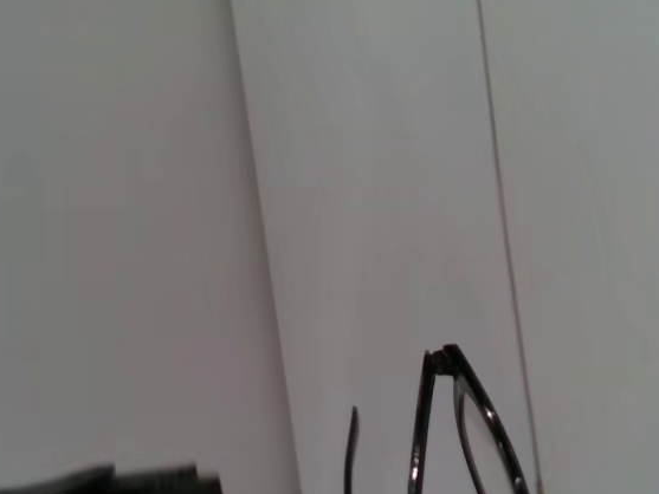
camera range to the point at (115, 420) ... 72cm
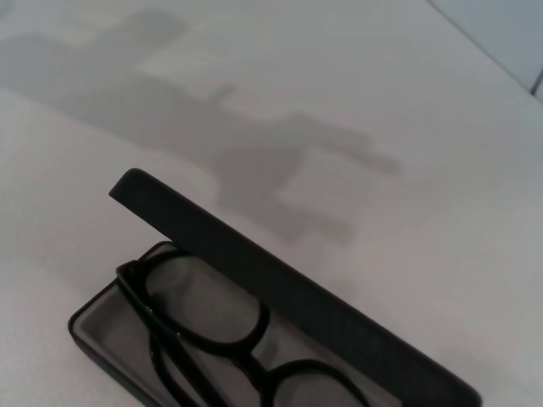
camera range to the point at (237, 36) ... 42cm
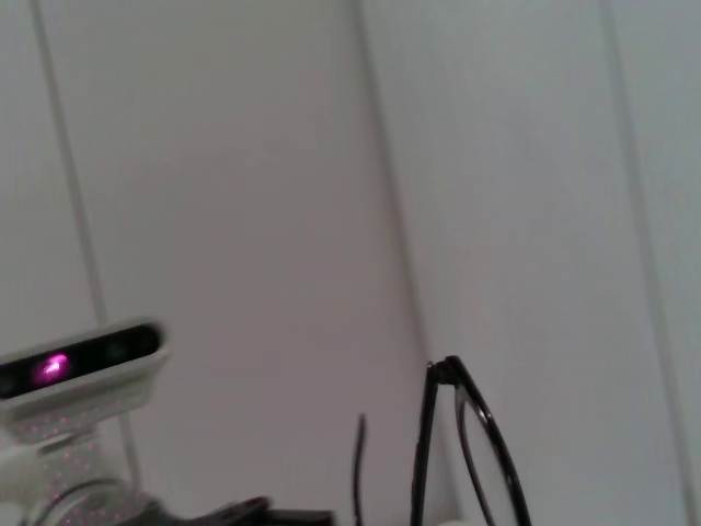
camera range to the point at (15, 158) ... 68cm
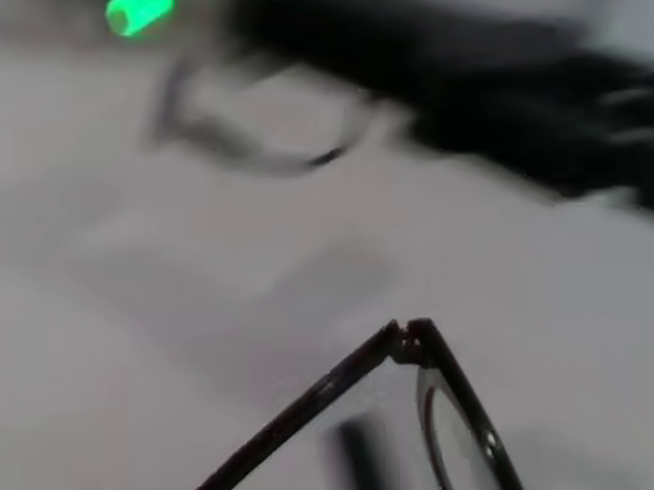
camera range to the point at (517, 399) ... 54cm
